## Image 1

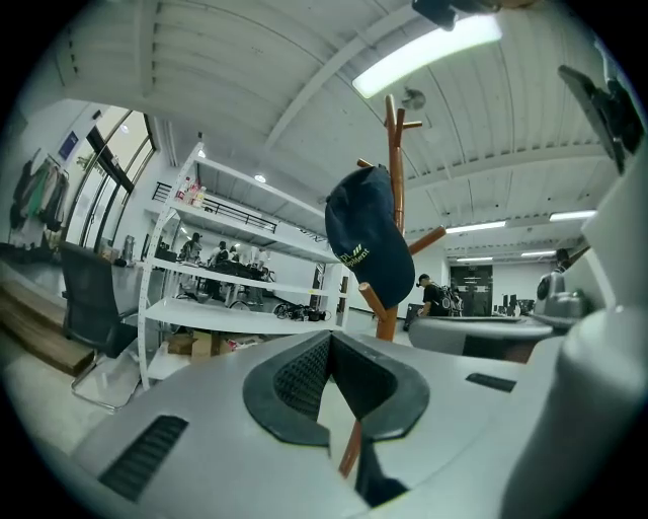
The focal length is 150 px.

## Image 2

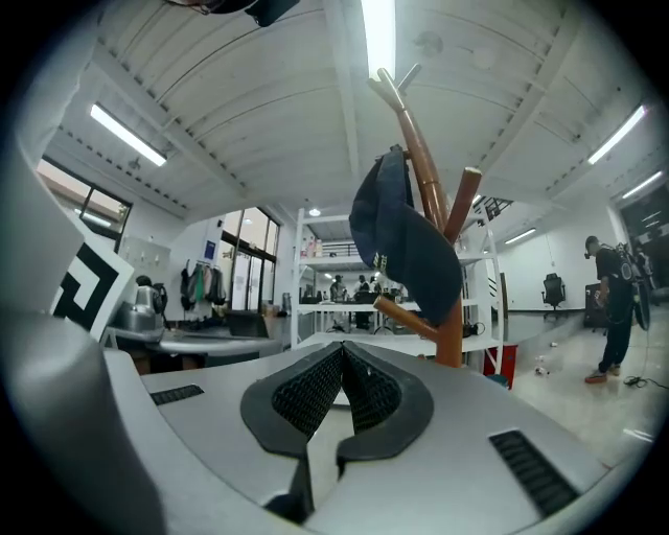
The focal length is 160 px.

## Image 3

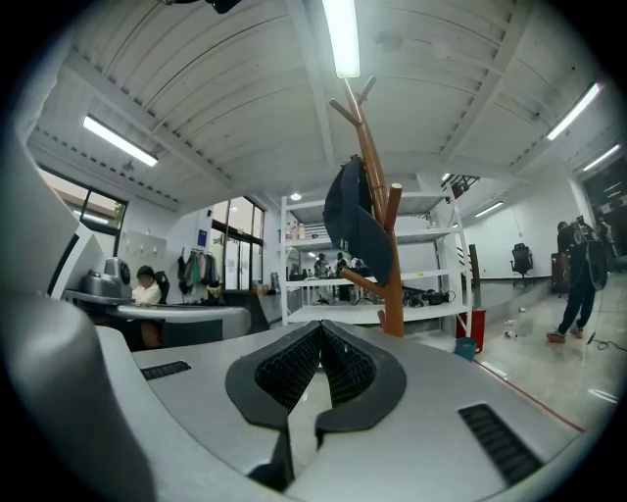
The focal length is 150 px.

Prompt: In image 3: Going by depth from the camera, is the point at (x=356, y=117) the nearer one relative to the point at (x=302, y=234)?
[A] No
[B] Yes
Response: B

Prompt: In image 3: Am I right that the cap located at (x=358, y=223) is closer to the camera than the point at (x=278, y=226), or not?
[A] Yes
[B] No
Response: A

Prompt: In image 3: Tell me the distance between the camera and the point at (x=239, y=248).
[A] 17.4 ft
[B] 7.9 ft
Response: A

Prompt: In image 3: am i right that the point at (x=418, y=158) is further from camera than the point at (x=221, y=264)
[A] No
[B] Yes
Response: A

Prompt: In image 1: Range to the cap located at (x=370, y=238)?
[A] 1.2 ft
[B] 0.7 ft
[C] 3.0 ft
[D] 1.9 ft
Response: B

